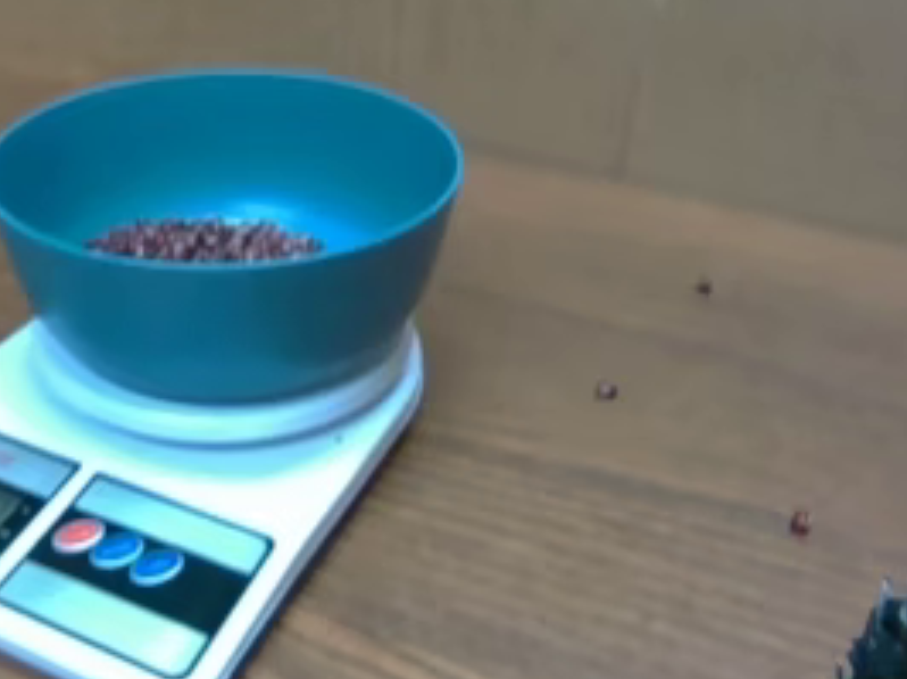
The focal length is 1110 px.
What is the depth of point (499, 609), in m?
0.345
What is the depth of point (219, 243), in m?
0.440
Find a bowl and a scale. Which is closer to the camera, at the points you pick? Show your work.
Bowl: pixel (301, 151), depth ≈ 46.8 cm
Scale: pixel (97, 523), depth ≈ 34.7 cm
Depths: 34.7 < 46.8
Answer: scale
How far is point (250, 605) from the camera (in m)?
0.320
